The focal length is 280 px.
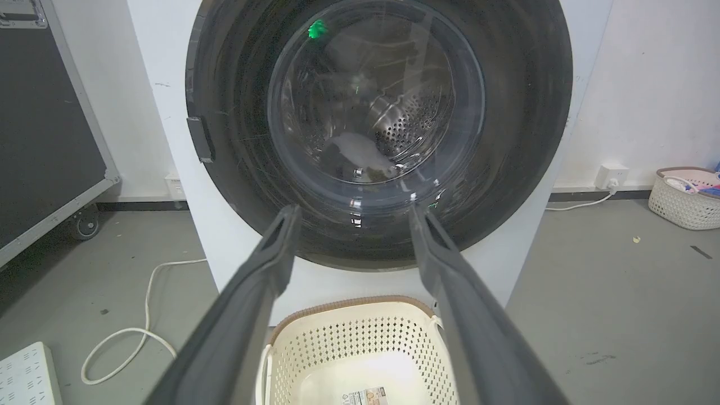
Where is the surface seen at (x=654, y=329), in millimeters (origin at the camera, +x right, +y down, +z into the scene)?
(704, 314, 605)

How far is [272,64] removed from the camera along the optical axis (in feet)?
1.172

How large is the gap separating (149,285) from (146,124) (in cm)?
55.2

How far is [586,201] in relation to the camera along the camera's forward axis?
3.553 ft

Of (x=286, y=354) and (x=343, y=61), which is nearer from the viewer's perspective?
(x=343, y=61)

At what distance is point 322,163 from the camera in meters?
0.458

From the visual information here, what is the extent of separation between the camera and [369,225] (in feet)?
1.471

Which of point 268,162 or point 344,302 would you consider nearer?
point 268,162

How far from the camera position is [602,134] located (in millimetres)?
968

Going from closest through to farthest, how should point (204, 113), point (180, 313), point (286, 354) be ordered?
point (204, 113), point (286, 354), point (180, 313)

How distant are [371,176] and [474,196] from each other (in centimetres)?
16.9

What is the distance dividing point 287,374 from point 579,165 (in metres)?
1.194

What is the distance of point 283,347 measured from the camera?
47.8 centimetres

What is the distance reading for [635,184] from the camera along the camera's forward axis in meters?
1.077

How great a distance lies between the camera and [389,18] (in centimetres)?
34.4

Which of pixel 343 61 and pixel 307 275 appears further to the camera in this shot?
pixel 307 275

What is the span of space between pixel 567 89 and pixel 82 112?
1.284 meters

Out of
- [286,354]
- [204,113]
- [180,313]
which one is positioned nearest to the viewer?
[204,113]

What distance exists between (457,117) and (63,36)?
1161mm

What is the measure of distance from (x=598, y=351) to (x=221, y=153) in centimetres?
84.2

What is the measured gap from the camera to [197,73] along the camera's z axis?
33.0 cm

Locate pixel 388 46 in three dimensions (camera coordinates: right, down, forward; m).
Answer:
(0.041, -0.206, 0.372)

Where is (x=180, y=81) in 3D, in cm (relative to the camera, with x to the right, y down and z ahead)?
(-23.6, -15.4, 35.6)
